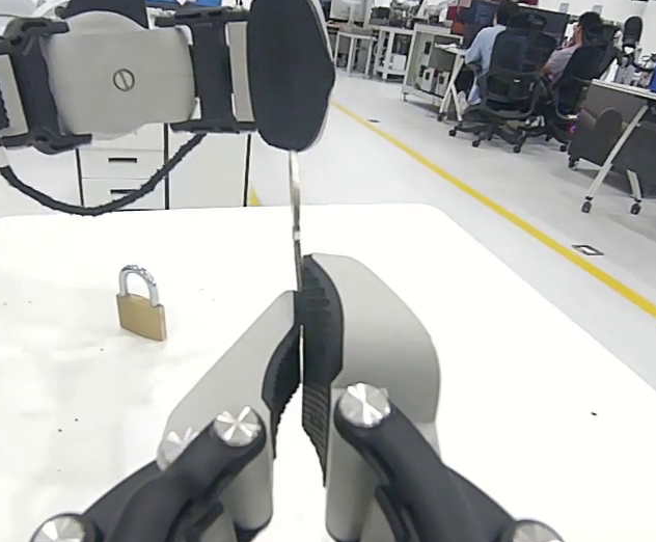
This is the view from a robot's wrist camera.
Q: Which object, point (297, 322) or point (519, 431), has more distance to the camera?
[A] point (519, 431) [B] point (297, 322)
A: A
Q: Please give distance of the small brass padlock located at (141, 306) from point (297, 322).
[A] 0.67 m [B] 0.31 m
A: B
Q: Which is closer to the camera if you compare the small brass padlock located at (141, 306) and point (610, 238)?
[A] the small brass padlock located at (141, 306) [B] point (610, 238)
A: A
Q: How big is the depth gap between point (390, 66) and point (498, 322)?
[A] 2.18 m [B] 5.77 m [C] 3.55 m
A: B
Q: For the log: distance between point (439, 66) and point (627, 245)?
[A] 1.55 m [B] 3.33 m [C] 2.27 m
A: B
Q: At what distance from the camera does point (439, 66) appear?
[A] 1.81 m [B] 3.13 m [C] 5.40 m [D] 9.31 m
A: C
